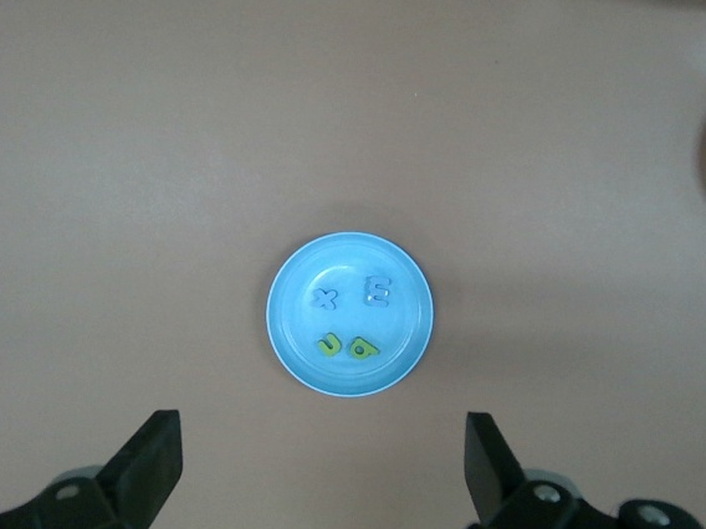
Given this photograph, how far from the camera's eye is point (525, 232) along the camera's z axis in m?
0.610

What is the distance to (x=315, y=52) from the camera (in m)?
0.581

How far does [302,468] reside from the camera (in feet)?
2.018

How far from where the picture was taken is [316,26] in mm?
579

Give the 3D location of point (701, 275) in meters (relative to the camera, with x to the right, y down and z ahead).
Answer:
(0.458, 0.014, 0.627)

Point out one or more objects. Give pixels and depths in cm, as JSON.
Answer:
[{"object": "blue plate", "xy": [293, 340], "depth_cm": 59.6}]

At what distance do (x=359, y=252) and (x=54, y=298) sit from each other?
37.8cm

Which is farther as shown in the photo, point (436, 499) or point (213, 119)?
point (436, 499)

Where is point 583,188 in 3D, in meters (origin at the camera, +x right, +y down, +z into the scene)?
(0.294, -0.098, 0.610)

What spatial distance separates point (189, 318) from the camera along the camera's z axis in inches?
23.44

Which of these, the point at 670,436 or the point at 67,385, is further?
the point at 670,436

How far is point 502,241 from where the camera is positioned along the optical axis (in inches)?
24.00

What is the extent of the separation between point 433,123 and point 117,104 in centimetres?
38.4

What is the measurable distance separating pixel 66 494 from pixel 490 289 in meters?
0.562

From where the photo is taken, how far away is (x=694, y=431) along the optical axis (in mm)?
641

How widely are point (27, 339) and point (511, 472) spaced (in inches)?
25.31

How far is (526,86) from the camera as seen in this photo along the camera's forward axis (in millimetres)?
597

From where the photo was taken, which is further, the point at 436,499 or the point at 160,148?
the point at 436,499
